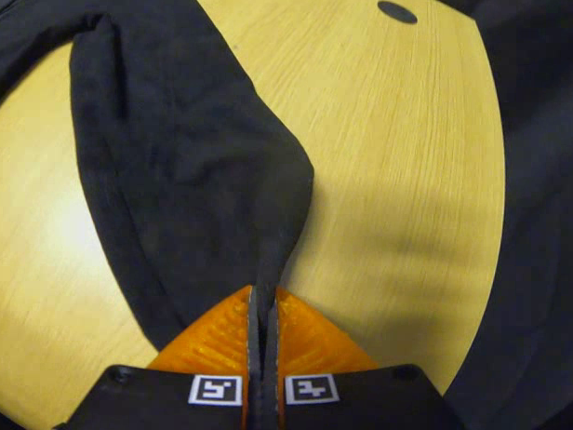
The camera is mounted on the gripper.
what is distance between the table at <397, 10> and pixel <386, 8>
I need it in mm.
18 mm
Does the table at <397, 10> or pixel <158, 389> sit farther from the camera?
The table at <397, 10>
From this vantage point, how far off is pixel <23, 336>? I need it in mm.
121 mm
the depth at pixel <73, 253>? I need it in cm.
14.7 cm
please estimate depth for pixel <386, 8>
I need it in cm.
29.0 cm
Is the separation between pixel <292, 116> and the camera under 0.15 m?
No
